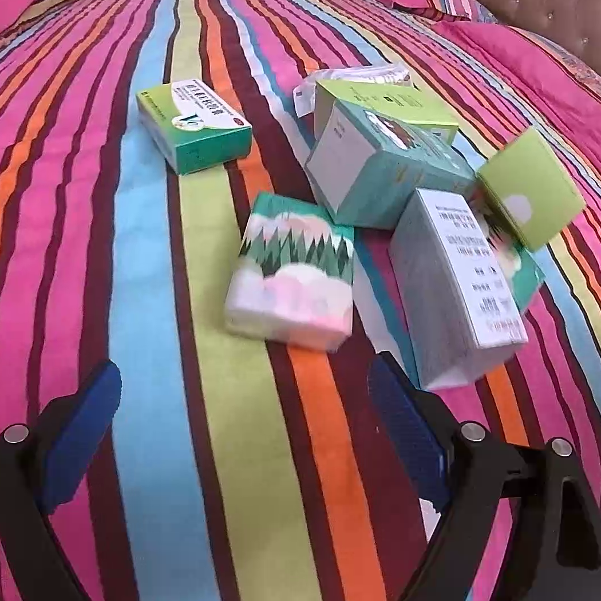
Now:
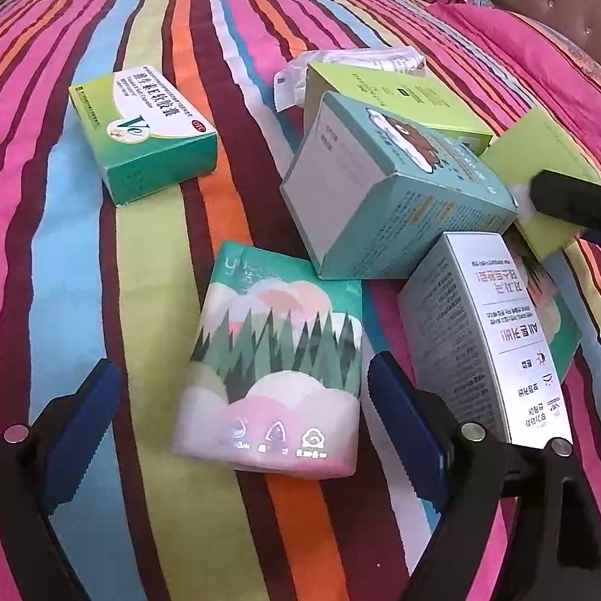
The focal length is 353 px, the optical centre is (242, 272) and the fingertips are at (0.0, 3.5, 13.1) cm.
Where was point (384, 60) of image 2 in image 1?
[377, 76]
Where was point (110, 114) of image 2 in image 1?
[172, 111]
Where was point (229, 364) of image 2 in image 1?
[263, 256]
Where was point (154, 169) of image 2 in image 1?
[207, 150]
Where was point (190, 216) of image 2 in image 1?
[233, 183]
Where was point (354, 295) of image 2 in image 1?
[352, 233]
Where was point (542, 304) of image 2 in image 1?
[502, 249]
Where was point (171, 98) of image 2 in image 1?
[216, 103]
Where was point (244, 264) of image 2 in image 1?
[272, 203]
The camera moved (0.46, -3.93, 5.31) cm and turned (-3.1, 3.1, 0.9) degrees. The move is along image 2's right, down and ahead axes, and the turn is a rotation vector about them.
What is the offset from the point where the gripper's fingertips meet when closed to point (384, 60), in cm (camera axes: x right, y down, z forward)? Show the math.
Same point in image 1: (377, 76)
Lens distortion: noticeable, but triangulation still works here
Corrected for the turn = (377, 76) rotated by (3.1, -3.1, -0.9) degrees = (356, 52)
Shift in x = 356 - 384 = -28 px
Pixels from centre = 356 - 242 = 114 px
Depth = (focal length × move right - pixels from centre × move ahead) / shift = (353 × 0.46 - 114 × 5.31) / (-28) = (162.38 - 605.34) / (-28) = -442.96 / (-28) = 15.8 cm
Right of the camera ≈ 7.8 cm
Down from the camera ≈ -11.7 cm
From the fingertips = (right, down, depth) - fingertips = (7.8, -11.7, 15.8) - (0.0, 3.5, 13.1) = (7.8, -15.2, 2.7) cm
If I closed now, would that point be between the fingertips? no
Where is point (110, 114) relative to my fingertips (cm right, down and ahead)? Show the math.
Same point in image 1: (172, 111)
Lens distortion: too large to triangulate
Depth by eye ≈ 14.4 cm
Right of the camera ≈ -6.2 cm
Down from the camera ≈ -7.4 cm
From the fingertips = (right, down, depth) - fingertips = (-6.2, -7.4, 14.4) - (0.0, 3.5, 13.1) = (-6.2, -10.9, 1.3) cm
If I closed now, would that point be between the fingertips? no
